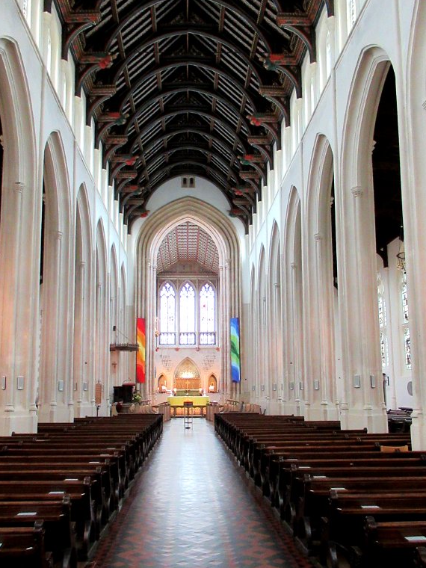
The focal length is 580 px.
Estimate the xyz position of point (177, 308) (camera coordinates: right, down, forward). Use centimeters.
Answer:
(-287, 197, 4693)

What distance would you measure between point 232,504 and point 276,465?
48.8 inches

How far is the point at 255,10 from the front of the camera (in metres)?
17.5

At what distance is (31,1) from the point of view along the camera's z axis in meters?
12.7

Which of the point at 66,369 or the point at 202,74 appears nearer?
the point at 66,369

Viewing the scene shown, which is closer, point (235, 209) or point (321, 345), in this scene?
point (321, 345)

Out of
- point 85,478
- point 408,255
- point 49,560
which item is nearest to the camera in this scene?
point 49,560

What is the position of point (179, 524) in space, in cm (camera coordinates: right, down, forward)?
(-40, 288, 685)

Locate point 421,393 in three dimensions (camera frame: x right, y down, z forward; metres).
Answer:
(3.01, 1.58, 8.35)

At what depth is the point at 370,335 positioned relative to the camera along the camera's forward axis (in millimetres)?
12037

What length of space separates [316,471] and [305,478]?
47 centimetres

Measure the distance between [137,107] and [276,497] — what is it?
1896 cm

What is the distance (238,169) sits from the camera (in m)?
28.1

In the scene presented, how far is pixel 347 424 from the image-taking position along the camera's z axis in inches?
477

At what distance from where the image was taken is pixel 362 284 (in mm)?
12257

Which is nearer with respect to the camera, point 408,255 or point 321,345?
point 408,255

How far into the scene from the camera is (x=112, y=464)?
7212 mm

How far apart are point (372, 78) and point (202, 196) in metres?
20.9

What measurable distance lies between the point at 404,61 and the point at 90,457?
7.47 metres

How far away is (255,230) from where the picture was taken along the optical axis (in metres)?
28.8

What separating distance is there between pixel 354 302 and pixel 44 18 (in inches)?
370

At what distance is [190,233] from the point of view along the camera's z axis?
40.3m

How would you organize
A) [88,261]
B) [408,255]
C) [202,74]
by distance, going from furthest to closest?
[202,74] > [88,261] > [408,255]
